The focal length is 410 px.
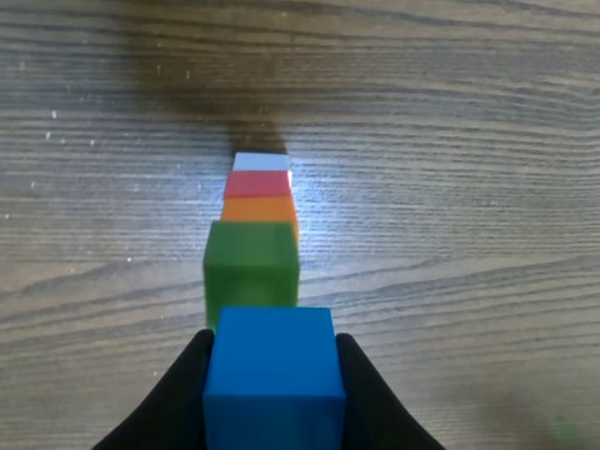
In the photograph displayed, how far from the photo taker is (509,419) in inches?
11.70

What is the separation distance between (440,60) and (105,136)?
6.29 inches

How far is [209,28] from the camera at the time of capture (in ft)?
0.575

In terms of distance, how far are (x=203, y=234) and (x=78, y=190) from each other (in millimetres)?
66

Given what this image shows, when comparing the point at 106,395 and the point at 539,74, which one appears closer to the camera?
the point at 539,74

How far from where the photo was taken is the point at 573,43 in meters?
0.195

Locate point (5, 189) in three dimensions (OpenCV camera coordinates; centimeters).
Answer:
(-14.7, -1.8, 19.4)

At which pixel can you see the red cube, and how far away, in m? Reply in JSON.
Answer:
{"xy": [259, 185], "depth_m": 0.162}

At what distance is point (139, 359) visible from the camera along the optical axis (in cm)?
24.5

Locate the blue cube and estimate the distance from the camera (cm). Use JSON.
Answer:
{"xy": [274, 381], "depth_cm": 7.4}

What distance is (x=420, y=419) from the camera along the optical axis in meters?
0.290

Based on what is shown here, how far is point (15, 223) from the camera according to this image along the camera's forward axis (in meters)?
0.202

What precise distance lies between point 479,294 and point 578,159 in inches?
3.47

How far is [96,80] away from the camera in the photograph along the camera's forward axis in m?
0.179

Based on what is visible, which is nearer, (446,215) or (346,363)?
(346,363)

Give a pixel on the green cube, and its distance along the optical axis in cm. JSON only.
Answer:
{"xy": [251, 263], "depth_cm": 11.4}

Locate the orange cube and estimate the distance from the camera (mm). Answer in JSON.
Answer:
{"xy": [263, 210], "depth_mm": 144}

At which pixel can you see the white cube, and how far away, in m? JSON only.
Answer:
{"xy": [260, 160], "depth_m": 0.190}

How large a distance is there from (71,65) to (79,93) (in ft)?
0.039

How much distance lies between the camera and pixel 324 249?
225mm

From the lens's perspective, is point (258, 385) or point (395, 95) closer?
point (258, 385)

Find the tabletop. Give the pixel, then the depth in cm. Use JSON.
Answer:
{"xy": [500, 149], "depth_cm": 21.2}

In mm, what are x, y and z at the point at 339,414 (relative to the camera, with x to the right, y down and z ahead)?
(7, 33, 70)
